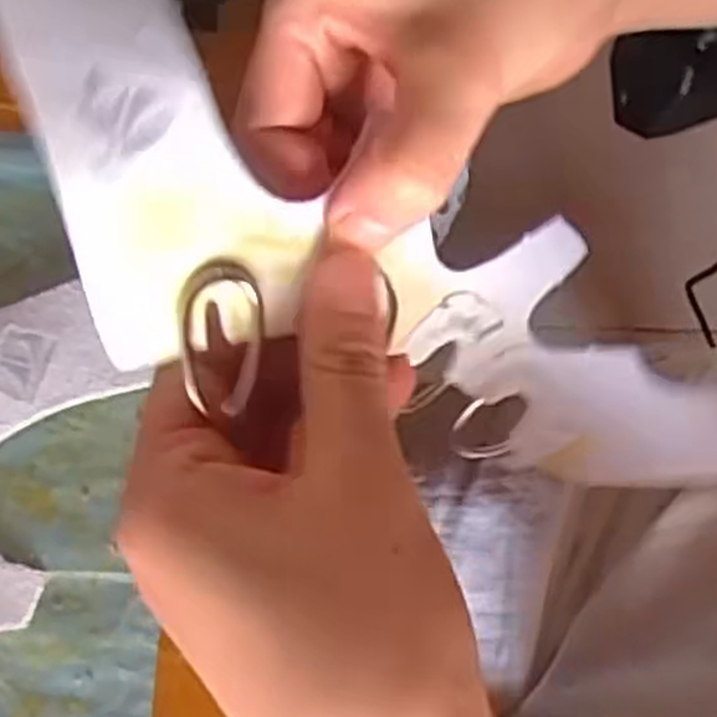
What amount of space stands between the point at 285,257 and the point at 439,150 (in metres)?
0.042

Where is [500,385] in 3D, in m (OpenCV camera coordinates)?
(0.039, 0.007, 0.261)

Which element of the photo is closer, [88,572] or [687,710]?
[88,572]

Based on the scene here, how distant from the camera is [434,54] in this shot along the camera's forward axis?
203mm

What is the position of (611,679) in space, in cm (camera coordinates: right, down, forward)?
(10.4, 13.1, 39.5)

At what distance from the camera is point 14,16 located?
178 millimetres

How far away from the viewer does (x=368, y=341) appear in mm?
208

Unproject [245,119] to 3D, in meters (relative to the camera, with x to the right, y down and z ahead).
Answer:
(-0.028, -0.058, 0.221)

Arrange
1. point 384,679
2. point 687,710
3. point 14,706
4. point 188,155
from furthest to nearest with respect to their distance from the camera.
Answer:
1. point 687,710
2. point 14,706
3. point 188,155
4. point 384,679

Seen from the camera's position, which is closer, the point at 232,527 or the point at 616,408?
the point at 232,527

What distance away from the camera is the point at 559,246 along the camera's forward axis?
24.8 cm

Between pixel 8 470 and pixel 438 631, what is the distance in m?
0.147

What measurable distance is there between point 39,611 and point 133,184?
0.421 ft

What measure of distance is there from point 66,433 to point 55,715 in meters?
0.075

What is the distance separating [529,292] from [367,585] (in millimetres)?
104

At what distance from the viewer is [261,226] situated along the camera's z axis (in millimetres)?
206

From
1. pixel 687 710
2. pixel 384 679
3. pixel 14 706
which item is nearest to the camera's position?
pixel 384 679

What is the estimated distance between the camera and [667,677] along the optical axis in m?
0.372

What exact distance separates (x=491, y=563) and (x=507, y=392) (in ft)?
0.647

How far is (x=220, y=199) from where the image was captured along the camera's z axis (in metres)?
0.200

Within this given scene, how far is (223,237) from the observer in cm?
20.1

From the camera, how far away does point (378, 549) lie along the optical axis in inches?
7.13

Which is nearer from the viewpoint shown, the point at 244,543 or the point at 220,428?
the point at 244,543
